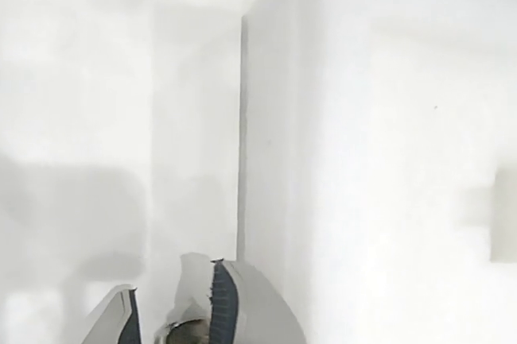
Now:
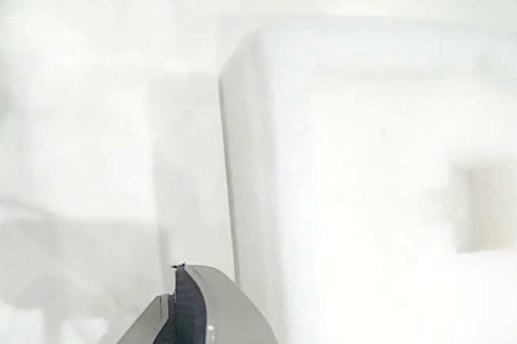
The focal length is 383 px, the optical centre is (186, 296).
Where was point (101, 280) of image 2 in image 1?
[75, 255]
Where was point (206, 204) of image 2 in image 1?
[211, 174]
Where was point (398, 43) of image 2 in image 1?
[461, 9]
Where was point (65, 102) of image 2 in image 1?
[45, 18]
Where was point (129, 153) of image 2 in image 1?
[123, 98]
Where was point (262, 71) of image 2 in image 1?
[310, 11]
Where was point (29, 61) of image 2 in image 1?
out of view
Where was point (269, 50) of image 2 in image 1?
out of view
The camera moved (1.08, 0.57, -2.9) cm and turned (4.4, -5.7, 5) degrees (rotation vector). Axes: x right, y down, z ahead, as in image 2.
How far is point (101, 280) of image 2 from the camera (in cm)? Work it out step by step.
In image 1: (75, 255)
Lens distortion: small
With the camera's turn undone = (75, 255) rotated by (-4.4, 5.7, -5) degrees = (114, 293)
Shift in x = 114 - 101 = 13 px
Pixels from centre = 114 - 186 = -72 px
Depth = (focal length · move right - pixels from centre · move ahead) / shift = (383 · 1.08 - (-72) · (-2.9)) / 13 = (413.64 - 208.8) / 13 = 204.84 / 13 = 15.8 cm
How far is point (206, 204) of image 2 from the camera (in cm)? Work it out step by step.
In image 1: (211, 174)
Lens distortion: small
With the camera's turn undone = (211, 174) rotated by (-4.4, 5.7, -5) degrees = (239, 201)
Shift in x = 239 - 206 = 33 px
Pixels from centre = 239 - 186 = 53 px
Depth = (focal length · move right - pixels from centre · move ahead) / shift = (383 · 1.08 - 53 · (-2.9)) / 33 = (413.64 - (-153.7)) / 33 = 567.34 / 33 = 17.2 cm
